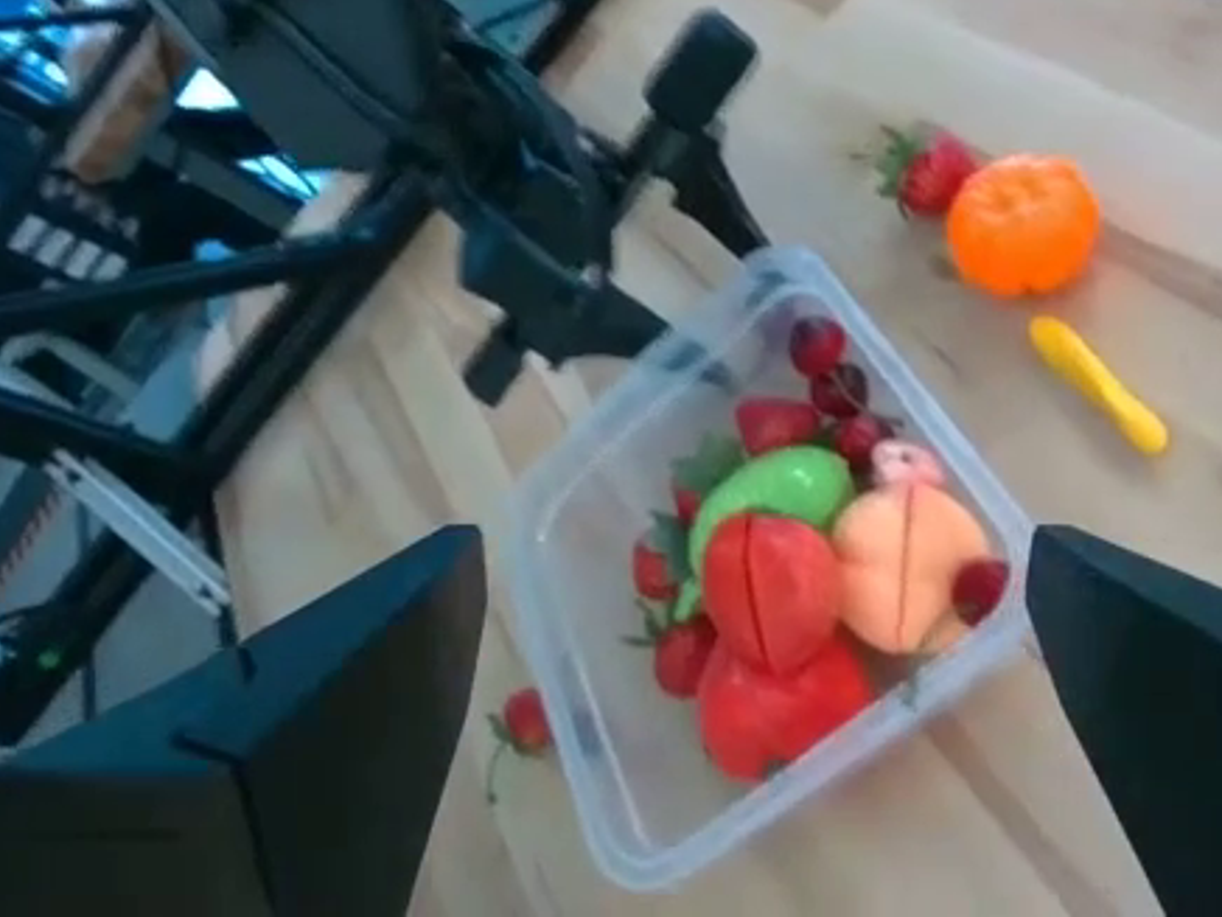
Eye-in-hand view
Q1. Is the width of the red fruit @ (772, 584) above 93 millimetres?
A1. no

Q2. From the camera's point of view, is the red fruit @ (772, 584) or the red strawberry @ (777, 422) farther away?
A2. the red strawberry

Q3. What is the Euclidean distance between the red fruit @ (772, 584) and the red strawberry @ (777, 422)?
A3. about 3.3 inches

